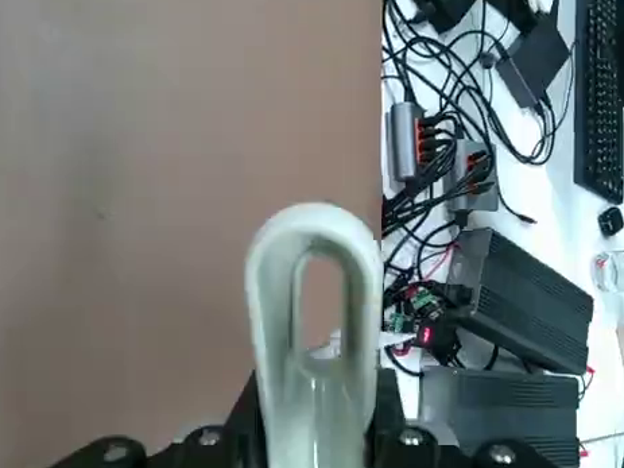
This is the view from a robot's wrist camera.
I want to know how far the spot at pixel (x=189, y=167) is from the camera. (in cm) It's about 49.2 cm away.
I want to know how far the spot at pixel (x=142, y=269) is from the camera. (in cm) It's about 45.8 cm away.
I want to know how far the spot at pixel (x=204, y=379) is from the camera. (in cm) It's about 47.3 cm away.
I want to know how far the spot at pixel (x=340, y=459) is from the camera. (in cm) It's about 15.6 cm away.
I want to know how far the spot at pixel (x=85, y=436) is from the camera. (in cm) It's about 41.9 cm away.
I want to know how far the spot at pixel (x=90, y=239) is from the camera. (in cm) It's about 44.0 cm away.
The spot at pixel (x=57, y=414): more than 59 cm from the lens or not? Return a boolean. False
